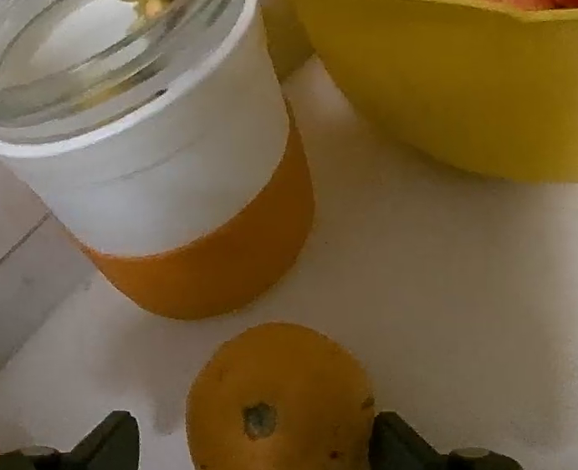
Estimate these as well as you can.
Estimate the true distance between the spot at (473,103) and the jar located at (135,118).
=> It's about 3.3 in.
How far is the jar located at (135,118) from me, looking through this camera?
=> It's 5.2 in away.
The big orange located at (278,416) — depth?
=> Maybe 5.4 in.
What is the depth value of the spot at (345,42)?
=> Roughly 6.3 in from the viewpoint.
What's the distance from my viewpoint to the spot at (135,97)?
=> Estimated at 5.2 in.
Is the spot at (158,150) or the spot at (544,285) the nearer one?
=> That would be the spot at (158,150).
